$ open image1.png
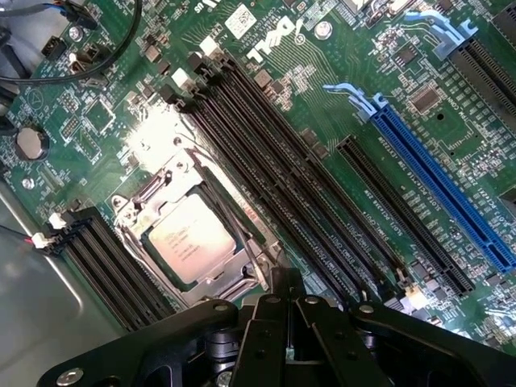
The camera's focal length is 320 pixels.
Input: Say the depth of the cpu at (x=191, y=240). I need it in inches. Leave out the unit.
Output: 6.9
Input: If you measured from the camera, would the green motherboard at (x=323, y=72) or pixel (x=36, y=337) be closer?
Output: green motherboard at (x=323, y=72)
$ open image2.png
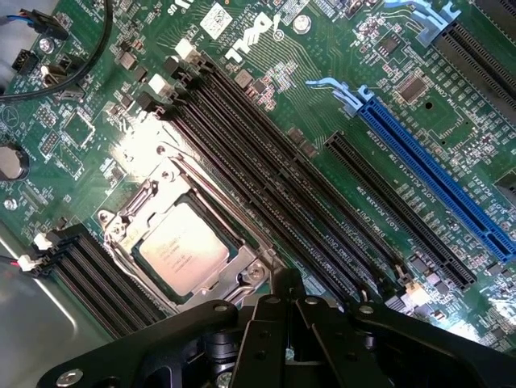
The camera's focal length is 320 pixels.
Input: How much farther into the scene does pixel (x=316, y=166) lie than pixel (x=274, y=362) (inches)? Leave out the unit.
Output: 3.1
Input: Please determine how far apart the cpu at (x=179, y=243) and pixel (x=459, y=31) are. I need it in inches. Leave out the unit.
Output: 6.2
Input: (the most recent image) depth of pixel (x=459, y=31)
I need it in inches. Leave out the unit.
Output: 4.8
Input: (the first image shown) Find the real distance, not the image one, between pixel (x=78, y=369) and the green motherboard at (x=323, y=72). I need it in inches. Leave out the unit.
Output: 5.8
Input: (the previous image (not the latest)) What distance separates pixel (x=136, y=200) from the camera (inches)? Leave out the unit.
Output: 7.3
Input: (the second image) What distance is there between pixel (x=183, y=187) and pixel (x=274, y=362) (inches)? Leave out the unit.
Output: 4.3
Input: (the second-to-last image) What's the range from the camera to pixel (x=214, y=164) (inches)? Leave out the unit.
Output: 6.7
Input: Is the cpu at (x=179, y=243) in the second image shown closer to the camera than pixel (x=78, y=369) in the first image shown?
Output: No
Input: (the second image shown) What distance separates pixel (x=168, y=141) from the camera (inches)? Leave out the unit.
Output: 6.6
